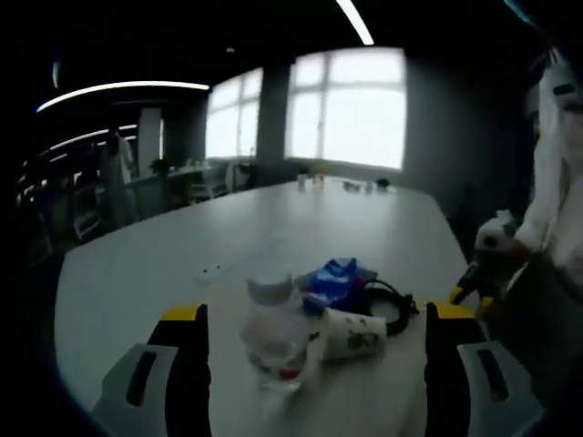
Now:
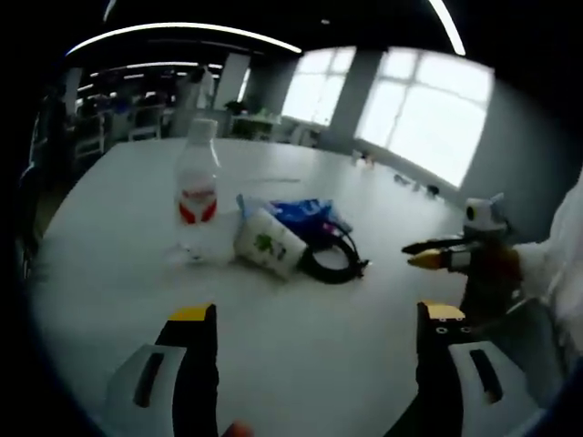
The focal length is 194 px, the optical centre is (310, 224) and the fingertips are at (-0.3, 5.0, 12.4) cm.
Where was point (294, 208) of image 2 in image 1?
[332, 284]
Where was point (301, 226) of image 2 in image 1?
[348, 297]
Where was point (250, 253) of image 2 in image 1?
[344, 355]
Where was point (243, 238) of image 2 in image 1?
[333, 349]
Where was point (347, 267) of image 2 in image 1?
[399, 310]
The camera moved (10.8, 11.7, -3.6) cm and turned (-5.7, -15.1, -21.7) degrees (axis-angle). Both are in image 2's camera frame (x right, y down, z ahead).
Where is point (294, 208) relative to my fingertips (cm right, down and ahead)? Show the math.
Match in image 1: (332, 284)
Lens distortion: small
Corrected for the turn = (332, 284) rotated by (5.7, 15.1, 21.7) degrees = (363, 280)
Disparity in y = 280 - 208 = 72 px
Pixels from centre = 280 - 224 = 56 px
Depth = (focal length * move down - pixels from centre * move ahead) / disparity = (194 * 11.7 - 56 * (-3.6)) / 72 = (2269.8 - (-201.6)) / 72 = 2471.4 / 72 = 34.3 cm
Right of the camera = (x - centre x) * depth / focal length = (294 - 310) * 34.3 / 194 = -2.8 cm
Down from the camera = (y - centre y) * depth / focal length = (208 - 224) * 34.3 / 194 = -2.8 cm
From the fingertips = (right, down, depth) - fingertips = (-2.8, -2.8, 34.3) - (-0.3, 5.0, 12.4) = (-2.5, -7.8, 21.9) cm
Is that point where the fingertips would close? no
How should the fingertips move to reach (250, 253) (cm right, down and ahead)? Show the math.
Match in image 1: (344, 355)
Lens distortion: noticeable, but triangulation still works here
Corrected for the turn = (344, 355) rotated by (5.7, 15.1, 21.7) degrees = (347, 347)
Disparity in x = 347 - 250 = 97 px
Pixels from centre = 347 - 310 = 37 px
Depth = (focal length * move right - pixels from centre * move ahead) / disparity = (194 * 10.8 - 37 * (-3.6)) / 97 = (2095.2 - (-133.2)) / 97 = 2228.4 / 97 = 23.0 cm
Right of the camera: about -7.4 cm
Down from the camera: about 3.6 cm
From the fingertips = (right, down, depth) - fingertips = (-7.4, 3.6, 23.0) - (-0.3, 5.0, 12.4) = (-7.1, -1.4, 10.6) cm
Is that point where the fingertips would close? no
